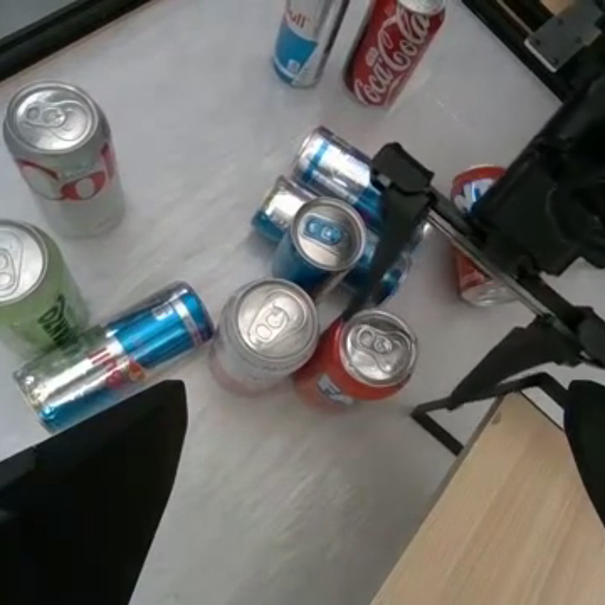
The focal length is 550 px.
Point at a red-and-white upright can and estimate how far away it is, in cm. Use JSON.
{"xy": [68, 155], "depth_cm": 34.1}
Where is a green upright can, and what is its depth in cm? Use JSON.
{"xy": [10, 284], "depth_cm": 30.9}
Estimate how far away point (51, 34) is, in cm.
47.9
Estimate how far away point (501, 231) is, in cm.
30.8
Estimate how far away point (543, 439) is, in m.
0.341
